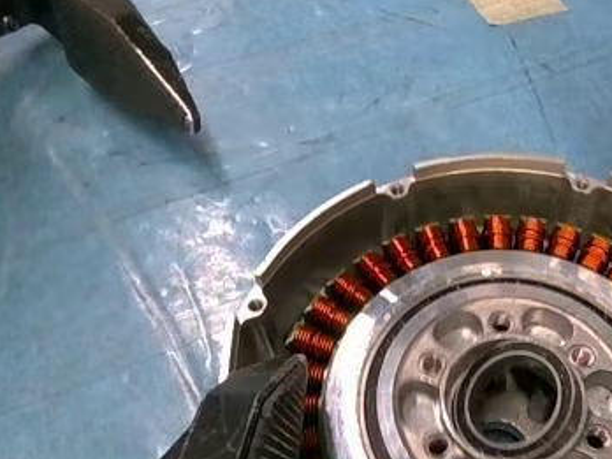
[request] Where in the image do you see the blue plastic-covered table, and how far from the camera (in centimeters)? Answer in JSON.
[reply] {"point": [41, 326], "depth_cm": 17.0}
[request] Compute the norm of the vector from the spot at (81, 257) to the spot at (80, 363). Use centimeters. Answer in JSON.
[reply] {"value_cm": 2.9}
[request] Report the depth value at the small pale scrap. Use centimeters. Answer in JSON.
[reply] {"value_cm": 21.0}
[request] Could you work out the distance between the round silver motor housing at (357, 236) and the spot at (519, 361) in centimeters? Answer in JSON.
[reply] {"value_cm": 3.7}
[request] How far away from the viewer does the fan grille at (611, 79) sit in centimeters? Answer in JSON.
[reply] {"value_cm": null}
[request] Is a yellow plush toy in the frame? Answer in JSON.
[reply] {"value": false}
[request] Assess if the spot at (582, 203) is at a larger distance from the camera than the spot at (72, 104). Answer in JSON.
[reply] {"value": false}
